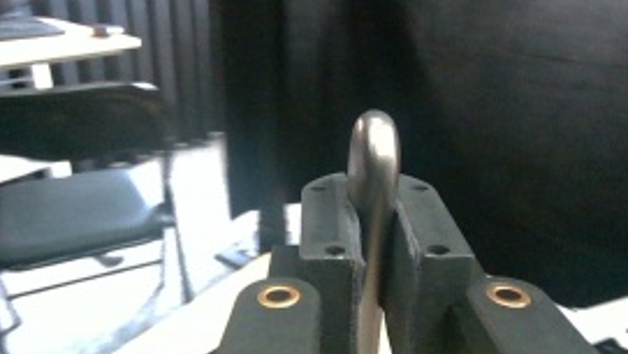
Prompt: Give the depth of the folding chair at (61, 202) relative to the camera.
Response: ~1.22 m.

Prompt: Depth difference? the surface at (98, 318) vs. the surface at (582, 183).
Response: ~0.28 m.

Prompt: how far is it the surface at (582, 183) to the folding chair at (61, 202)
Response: ~1.26 m.

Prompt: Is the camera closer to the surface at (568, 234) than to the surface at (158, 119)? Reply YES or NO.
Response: NO.

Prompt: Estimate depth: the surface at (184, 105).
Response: ~2.56 m.

